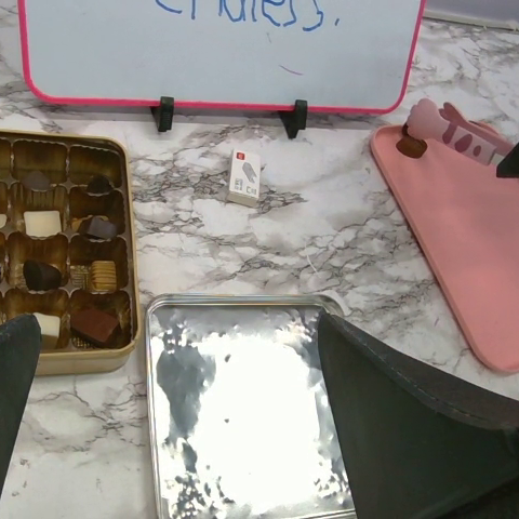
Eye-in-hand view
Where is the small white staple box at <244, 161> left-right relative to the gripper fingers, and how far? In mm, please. Right by 55 millimetres.
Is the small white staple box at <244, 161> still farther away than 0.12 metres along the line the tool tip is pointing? Yes.
